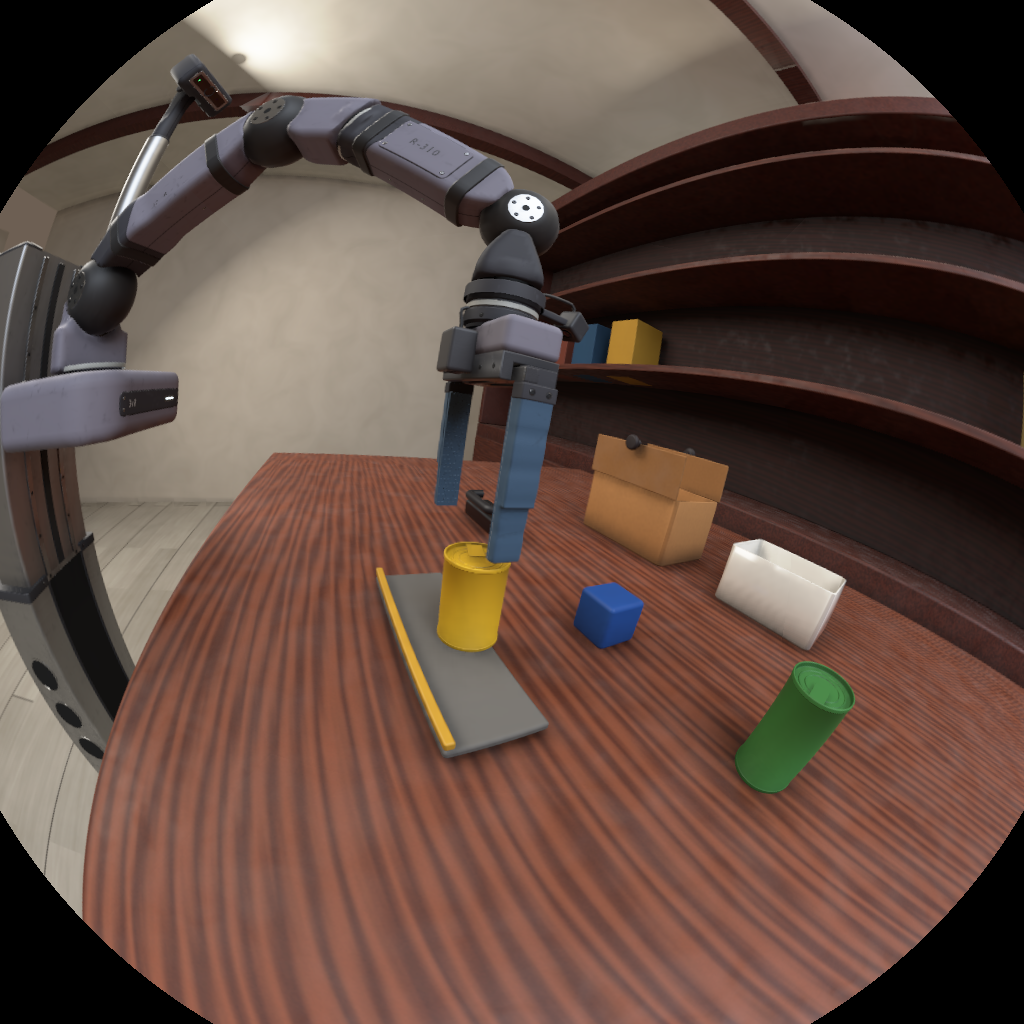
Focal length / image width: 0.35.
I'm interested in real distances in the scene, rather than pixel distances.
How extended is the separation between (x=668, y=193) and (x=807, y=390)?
3.771ft

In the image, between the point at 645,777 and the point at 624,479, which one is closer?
the point at 645,777

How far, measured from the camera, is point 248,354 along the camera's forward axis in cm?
213.6

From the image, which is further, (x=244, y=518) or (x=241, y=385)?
(x=241, y=385)

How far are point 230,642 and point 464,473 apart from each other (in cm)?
86.6

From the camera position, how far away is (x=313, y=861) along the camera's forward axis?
0.10 m

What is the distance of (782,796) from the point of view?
0.491 feet

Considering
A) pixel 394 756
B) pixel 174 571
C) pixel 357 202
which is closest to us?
pixel 394 756

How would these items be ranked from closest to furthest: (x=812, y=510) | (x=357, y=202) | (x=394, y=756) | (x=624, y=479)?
(x=394, y=756), (x=624, y=479), (x=812, y=510), (x=357, y=202)

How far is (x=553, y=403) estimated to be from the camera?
23.0 cm

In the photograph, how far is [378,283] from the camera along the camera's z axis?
8.016 feet

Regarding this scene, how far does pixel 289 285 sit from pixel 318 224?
0.60m

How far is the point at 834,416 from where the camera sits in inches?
34.00

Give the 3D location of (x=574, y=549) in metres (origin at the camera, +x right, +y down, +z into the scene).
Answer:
(0.106, 0.064, 0.597)

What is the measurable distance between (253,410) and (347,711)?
10.050ft

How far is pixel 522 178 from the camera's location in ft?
6.40

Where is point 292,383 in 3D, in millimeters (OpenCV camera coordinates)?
(-1794, -1051, 2410)

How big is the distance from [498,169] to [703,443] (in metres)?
1.54

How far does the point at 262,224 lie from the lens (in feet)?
5.71

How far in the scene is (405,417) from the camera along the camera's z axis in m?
2.98

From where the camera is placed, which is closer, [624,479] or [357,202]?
[624,479]

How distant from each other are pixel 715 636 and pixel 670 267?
1413 mm

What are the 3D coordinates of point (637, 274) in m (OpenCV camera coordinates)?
(0.553, -1.046, 1.265)
